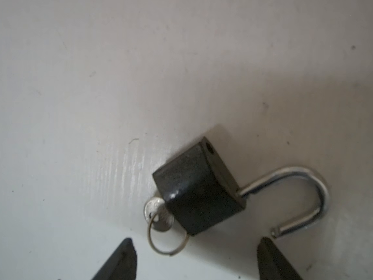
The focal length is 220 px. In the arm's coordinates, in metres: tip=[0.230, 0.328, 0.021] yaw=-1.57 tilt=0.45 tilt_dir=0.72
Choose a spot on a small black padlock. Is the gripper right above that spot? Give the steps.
Small black padlock: at (198, 185)
Spot straight below the gripper: (202, 232)
Gap right in the picture ≈ 0.003 m
Gap up in the picture ≈ 0.030 m
Picture right, in the arm's axes = (cos(yaw), sin(yaw)) = (cos(-1.57), sin(-1.57)) = (0.001, -1.000)
Picture up, in the arm's axes = (-sin(yaw), cos(yaw)) = (1.000, 0.001)
Move = gap right * picture right + gap up * picture up = 0.003 * (0.001, -1.000) + 0.030 * (1.000, 0.001) = (0.030, -0.003) m
Goal = tip + move = (0.230, 0.328) + (0.030, -0.003) = (0.260, 0.325) m
Distance to move = sqrt(0.030^2 + (-0.003)^2) = 0.030 m
Lined up (within 0.02 m)? 0.030 >= 0.02, so no
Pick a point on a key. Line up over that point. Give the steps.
Key: at (159, 211)
Spot straight below the gripper: (202, 232)
Gap right in the picture ≈ -0.023 m
Gap up in the picture ≈ 0.008 m
Picture right, in the arm's axes = (cos(yaw), sin(yaw)) = (cos(-1.57), sin(-1.57)) = (0.001, -1.000)
Picture up, in the arm's axes = (-sin(yaw), cos(yaw)) = (1.000, 0.001)
Move = gap right * picture right + gap up * picture up = -0.023 * (0.001, -1.000) + 0.008 * (1.000, 0.001) = (0.008, 0.023) m
Goal = tip + move = (0.230, 0.328) + (0.008, 0.023) = (0.238, 0.351) m
Distance to move = sqrt(0.008^2 + 0.023^2) = 0.024 m
Lined up before the move (within 0.02 m)? 0.024 >= 0.02, so no
